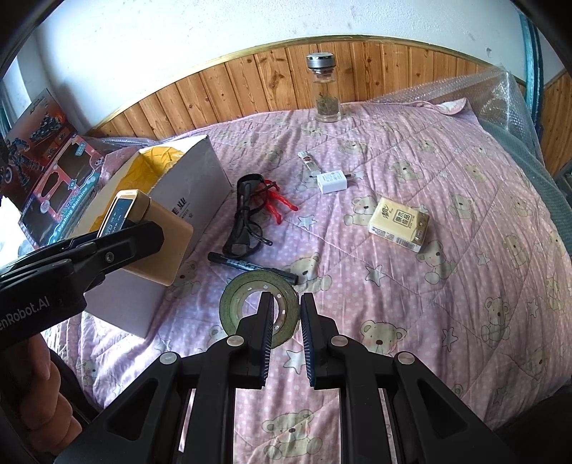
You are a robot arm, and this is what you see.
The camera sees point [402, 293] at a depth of 22.3 centimeters.
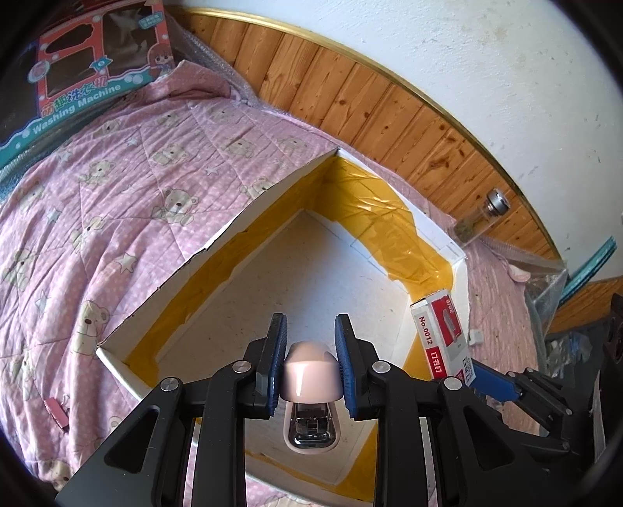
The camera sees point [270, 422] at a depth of 19.0 centimeters.
